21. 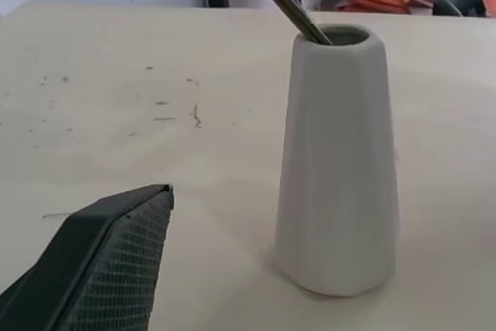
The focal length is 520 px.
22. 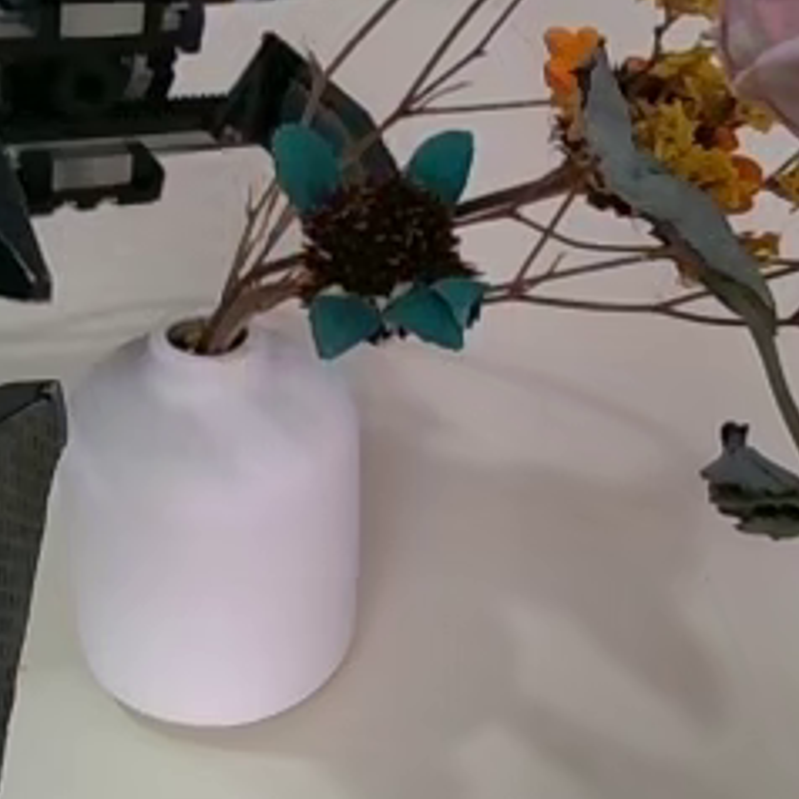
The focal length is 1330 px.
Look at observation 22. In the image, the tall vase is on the left.
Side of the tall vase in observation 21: right.
